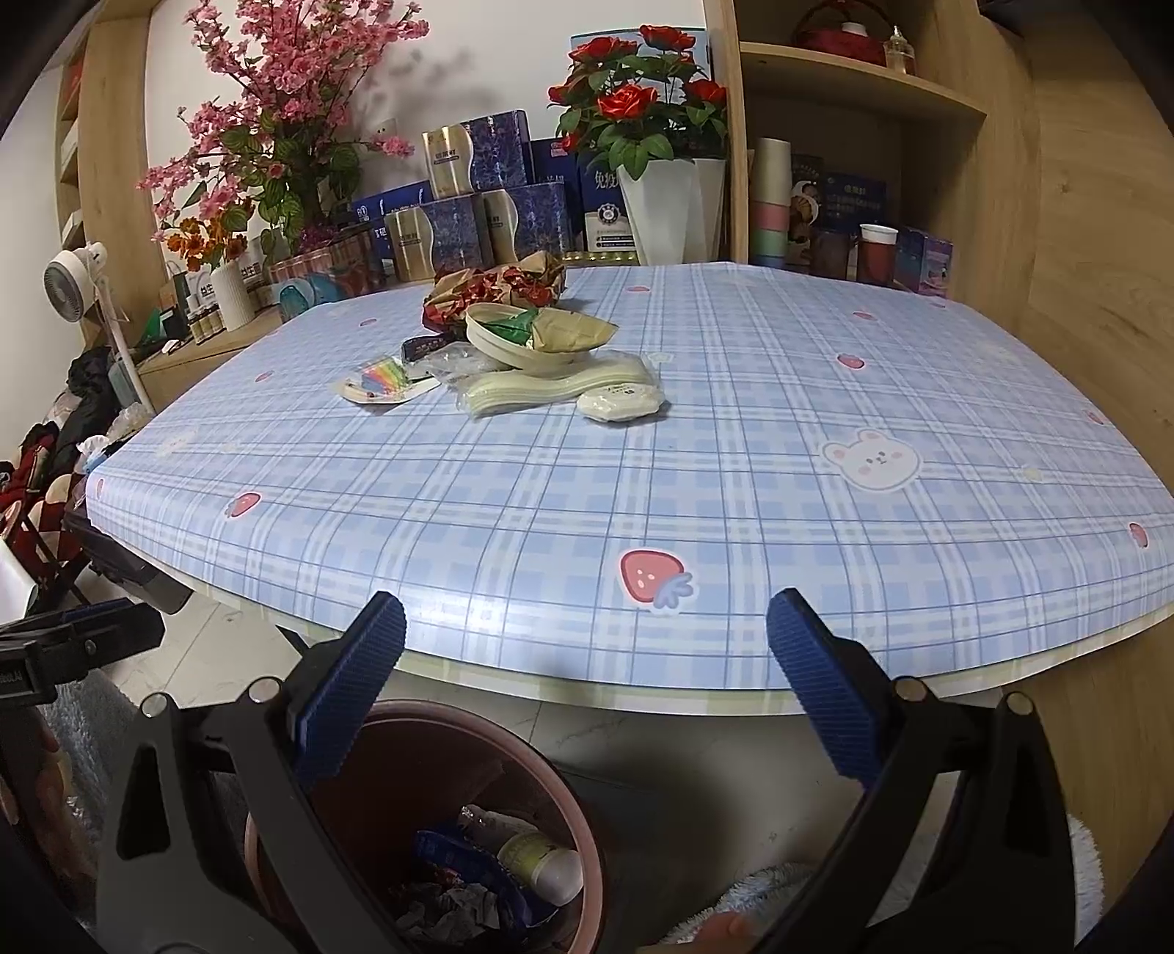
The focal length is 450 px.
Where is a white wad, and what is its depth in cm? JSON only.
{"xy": [621, 402], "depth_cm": 25.3}
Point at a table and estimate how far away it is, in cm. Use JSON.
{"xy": [734, 478], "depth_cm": 21.5}
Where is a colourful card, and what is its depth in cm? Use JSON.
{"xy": [378, 384], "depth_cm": 33.1}
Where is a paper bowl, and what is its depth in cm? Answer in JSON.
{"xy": [514, 342], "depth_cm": 29.2}
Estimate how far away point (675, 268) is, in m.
0.58
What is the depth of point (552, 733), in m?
0.56
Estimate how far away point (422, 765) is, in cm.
30.9
